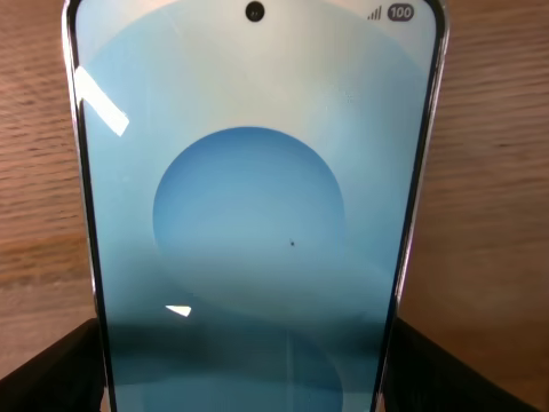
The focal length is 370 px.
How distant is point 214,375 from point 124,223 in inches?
1.79

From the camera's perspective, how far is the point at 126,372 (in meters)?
0.09

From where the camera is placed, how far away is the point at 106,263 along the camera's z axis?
8.2 centimetres

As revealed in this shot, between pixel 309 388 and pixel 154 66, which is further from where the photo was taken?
pixel 309 388

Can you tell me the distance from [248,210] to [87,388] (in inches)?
2.12

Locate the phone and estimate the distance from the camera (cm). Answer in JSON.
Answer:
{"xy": [248, 206], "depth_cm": 8.2}

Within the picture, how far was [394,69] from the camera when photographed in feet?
0.25

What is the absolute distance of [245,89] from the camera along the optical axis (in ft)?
0.25

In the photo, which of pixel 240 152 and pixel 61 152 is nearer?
pixel 240 152

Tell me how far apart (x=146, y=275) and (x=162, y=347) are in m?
0.02

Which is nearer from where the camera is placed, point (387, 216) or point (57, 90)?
point (387, 216)

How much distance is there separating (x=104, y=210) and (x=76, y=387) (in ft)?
0.12

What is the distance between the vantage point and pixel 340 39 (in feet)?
0.24

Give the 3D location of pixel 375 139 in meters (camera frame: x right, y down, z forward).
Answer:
(0.021, -0.014, 0.080)

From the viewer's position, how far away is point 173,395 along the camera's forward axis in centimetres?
9.5

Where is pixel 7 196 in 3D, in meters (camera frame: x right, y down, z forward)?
(-0.088, -0.003, 0.115)

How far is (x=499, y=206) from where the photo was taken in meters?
0.14

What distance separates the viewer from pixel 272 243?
0.09 m
